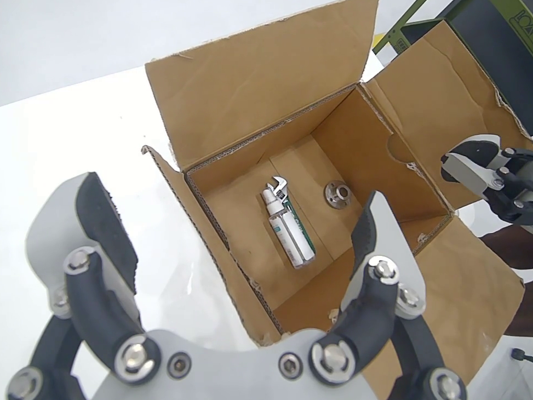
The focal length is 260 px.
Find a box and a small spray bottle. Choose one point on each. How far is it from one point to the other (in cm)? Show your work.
Box: at (261, 103), depth ≈ 30.1 cm
Small spray bottle: at (282, 221), depth ≈ 43.2 cm
Gap across the image ≈ 16.4 cm
Depth gap = 43.2 - 30.1 = 13.1 cm
Distance = sqrt(gap across the image^2 + depth gap^2) = sqrt(16.4^2 + 13.1^2) = 21.0 cm
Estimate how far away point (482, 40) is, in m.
0.998
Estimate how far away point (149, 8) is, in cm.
130.9
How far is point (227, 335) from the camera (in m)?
0.394
